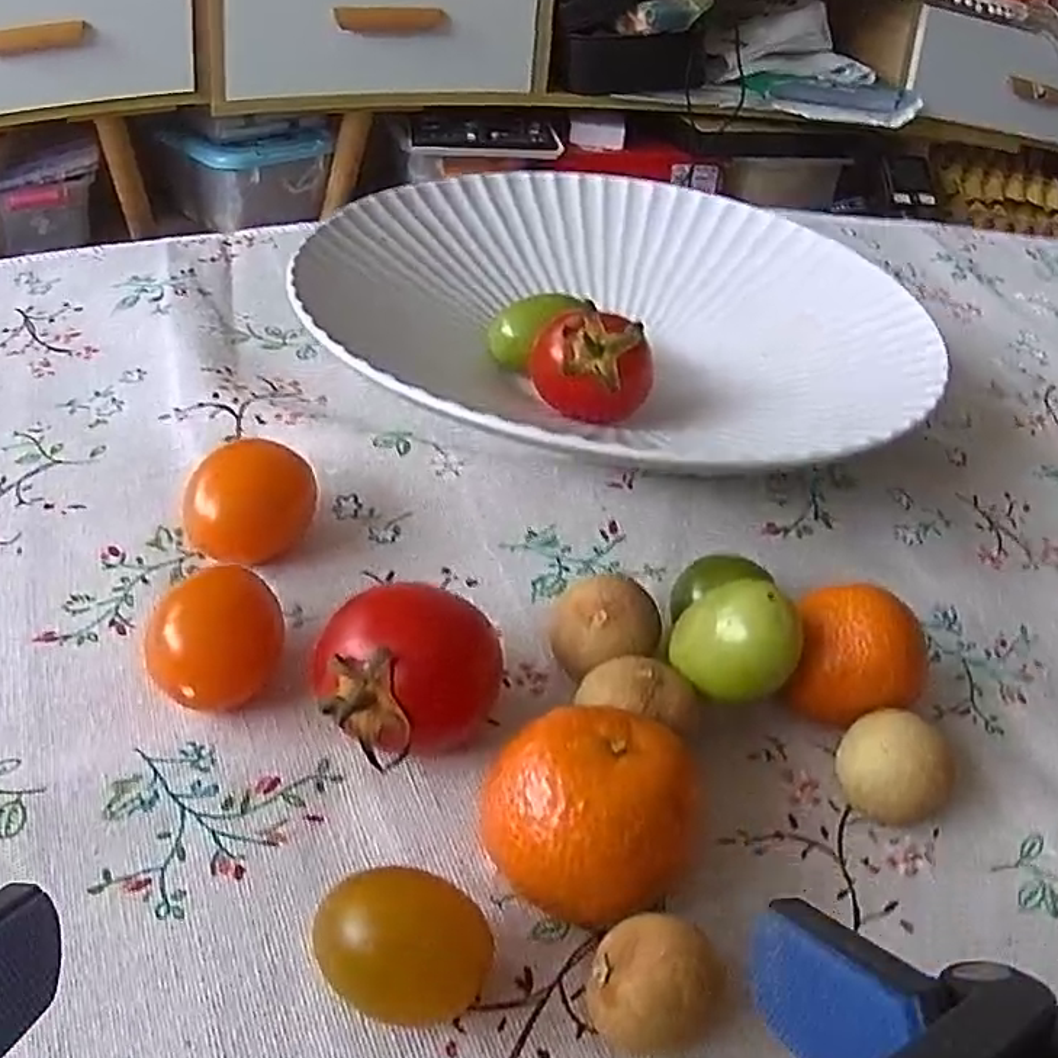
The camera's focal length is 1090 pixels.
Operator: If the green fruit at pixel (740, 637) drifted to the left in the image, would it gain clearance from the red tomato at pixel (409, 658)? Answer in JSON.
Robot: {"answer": "no"}
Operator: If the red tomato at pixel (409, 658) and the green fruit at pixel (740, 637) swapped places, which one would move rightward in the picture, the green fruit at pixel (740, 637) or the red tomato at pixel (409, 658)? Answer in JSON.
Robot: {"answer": "the red tomato"}
